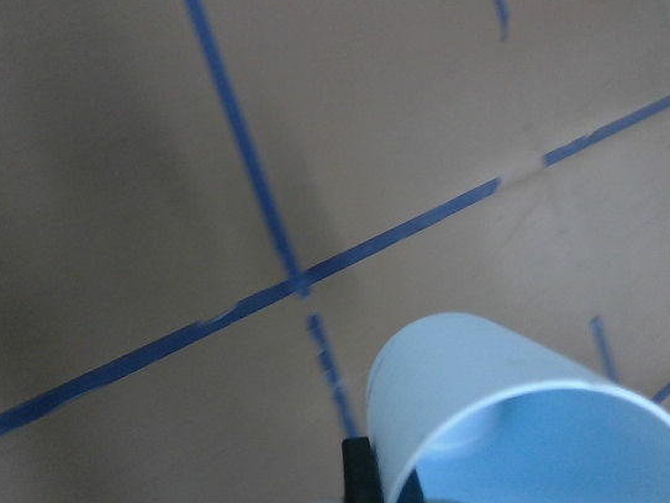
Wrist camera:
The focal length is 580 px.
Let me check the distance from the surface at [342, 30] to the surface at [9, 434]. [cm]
30.9 cm.
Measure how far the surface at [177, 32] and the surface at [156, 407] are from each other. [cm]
21.2 cm.
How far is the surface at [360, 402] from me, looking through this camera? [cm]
37.5 cm.
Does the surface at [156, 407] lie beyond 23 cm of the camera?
Yes.
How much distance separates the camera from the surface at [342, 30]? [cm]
38.9 cm.
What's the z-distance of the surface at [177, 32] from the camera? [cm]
33.4 cm.
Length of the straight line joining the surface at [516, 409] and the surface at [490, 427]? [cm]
1.2 cm.
